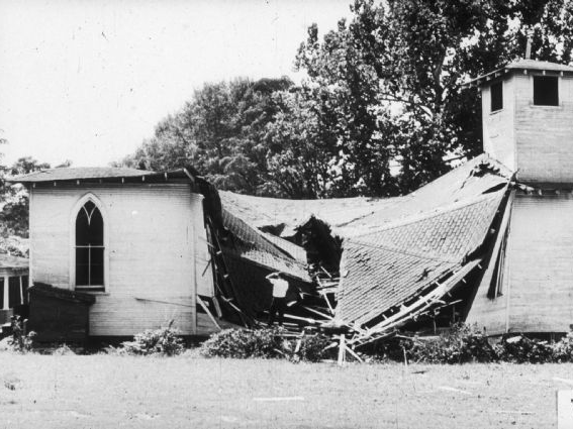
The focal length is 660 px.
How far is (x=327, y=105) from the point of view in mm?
36391

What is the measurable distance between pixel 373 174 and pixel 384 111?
11.5 feet

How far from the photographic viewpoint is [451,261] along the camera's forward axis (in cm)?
1869

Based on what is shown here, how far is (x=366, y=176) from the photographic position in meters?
37.0

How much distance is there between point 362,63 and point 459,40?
200 inches

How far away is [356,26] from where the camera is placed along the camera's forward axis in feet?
116

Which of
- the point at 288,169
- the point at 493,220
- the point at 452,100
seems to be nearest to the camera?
the point at 493,220

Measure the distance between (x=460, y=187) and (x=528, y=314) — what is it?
4994 millimetres

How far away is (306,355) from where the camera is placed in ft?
54.6

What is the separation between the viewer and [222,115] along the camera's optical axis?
53.5 m

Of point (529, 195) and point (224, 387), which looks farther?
point (529, 195)

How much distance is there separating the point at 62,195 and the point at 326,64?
20.0 m

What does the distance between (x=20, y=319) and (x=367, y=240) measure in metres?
10.9

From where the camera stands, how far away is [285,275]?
816 inches

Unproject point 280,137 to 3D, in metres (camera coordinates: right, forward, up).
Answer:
(-0.37, 40.16, 4.66)

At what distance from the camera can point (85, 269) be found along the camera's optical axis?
19.8m

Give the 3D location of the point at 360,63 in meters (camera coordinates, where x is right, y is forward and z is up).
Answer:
(3.93, 35.22, 8.07)

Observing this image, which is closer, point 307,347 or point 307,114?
point 307,347

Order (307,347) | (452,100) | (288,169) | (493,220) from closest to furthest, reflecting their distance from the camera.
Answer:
(307,347)
(493,220)
(452,100)
(288,169)

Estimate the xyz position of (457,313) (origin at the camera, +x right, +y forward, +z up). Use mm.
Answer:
(4815, 18639, -2792)

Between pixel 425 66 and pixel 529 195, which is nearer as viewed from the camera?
pixel 529 195

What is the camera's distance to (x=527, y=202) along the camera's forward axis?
2219 cm

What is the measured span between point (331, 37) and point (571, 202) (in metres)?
18.1
